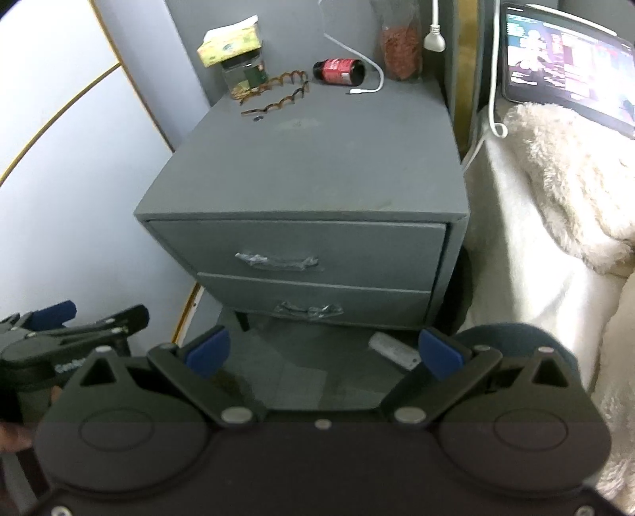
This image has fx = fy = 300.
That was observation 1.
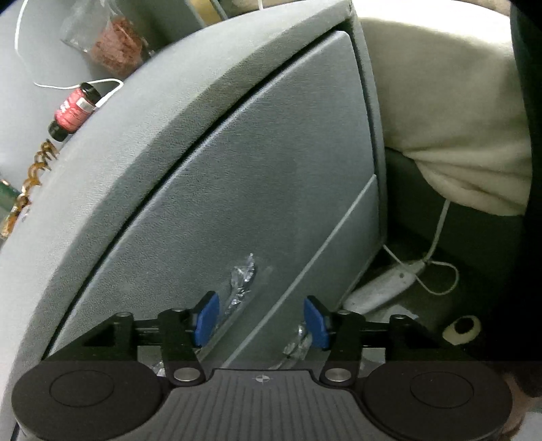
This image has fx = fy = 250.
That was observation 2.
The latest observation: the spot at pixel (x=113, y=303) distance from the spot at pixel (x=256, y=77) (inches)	6.9
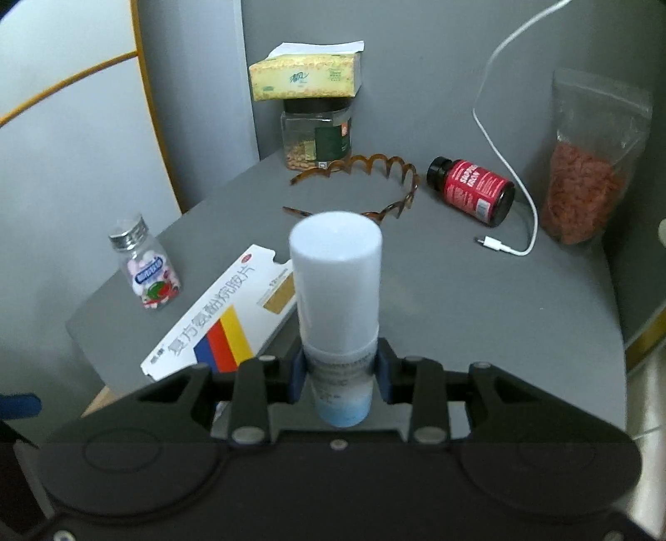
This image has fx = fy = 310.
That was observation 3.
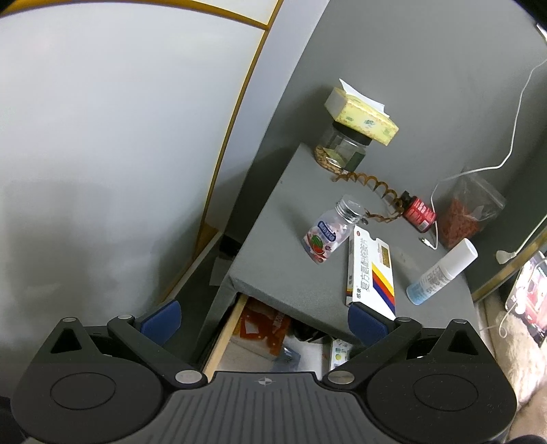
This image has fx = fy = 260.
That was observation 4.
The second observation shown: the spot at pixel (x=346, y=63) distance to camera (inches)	7.2
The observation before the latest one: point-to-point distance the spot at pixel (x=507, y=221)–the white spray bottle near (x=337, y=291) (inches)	12.8
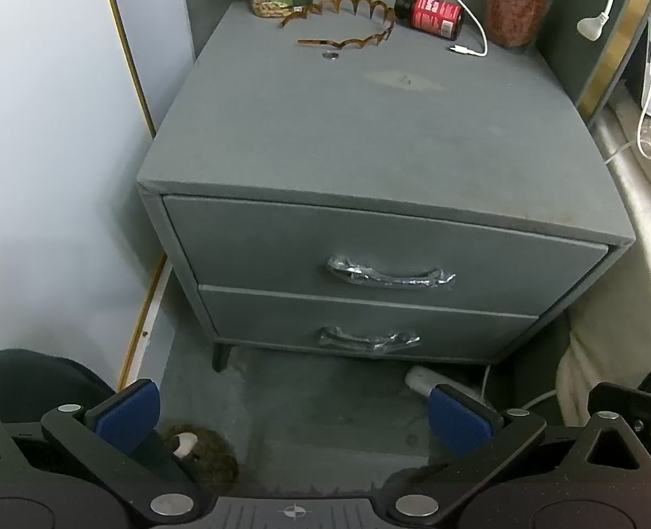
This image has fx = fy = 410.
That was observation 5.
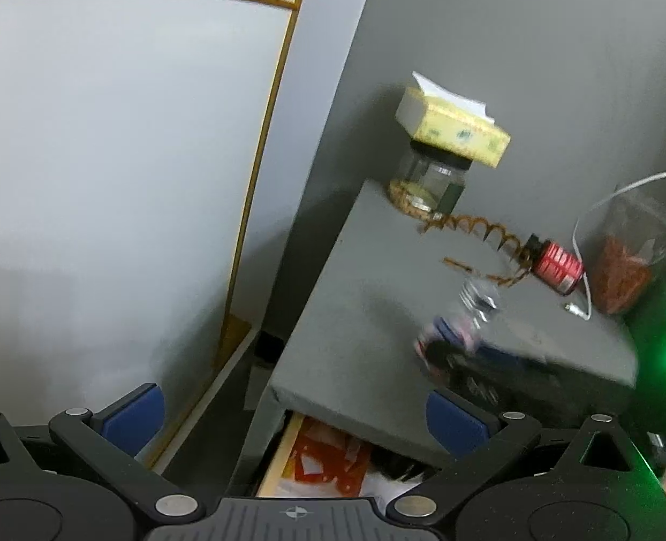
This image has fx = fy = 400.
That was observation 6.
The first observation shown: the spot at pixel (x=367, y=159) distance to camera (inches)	14.5
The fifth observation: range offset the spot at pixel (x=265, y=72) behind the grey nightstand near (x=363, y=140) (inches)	2.5
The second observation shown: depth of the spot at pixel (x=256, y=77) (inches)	5.5
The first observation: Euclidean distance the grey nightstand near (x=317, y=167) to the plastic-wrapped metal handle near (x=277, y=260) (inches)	6.2
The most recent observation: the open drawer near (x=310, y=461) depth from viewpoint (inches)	12.4
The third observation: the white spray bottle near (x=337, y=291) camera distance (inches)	3.5
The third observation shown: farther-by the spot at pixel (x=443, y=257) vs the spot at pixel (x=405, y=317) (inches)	1.9
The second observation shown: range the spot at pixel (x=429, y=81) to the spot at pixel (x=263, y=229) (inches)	9.8
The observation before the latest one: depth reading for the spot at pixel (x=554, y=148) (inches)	16.7
